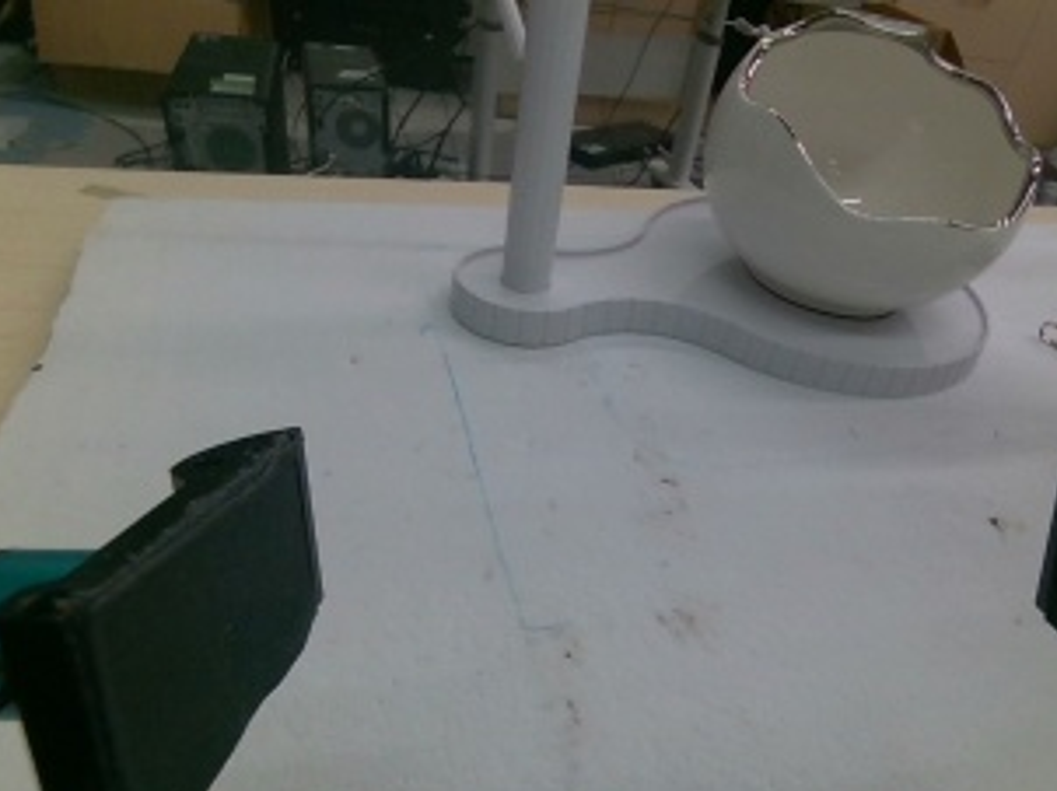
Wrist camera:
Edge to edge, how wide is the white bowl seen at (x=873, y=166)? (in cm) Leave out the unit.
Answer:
13
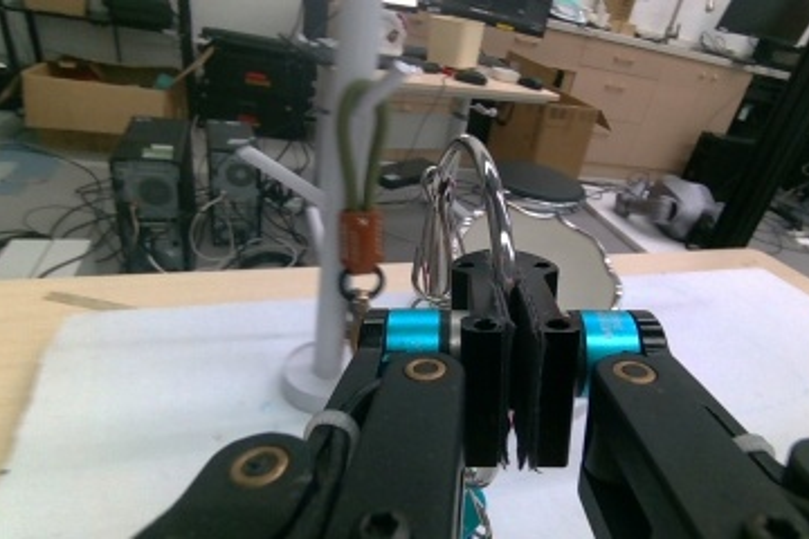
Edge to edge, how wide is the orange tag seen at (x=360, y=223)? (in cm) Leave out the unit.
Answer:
2
